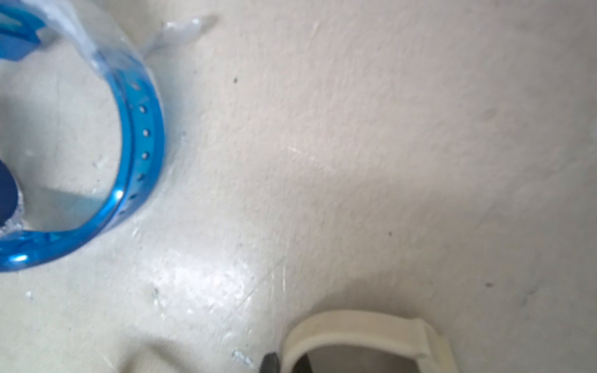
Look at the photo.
Seen from the camera, the point at [555, 186] lies at a depth of 3 in.
Seen from the camera, the blue watch at [134, 127] lies at a depth of 3 in.
Seen from the camera, the point at [543, 230] lies at a depth of 4 in.
Seen from the camera, the point at [192, 63] lies at a depth of 4 in.
Seen from the camera, the point at [136, 149] lies at a depth of 3 in.
Seen from the camera, the point at [20, 221] lies at a depth of 4 in.
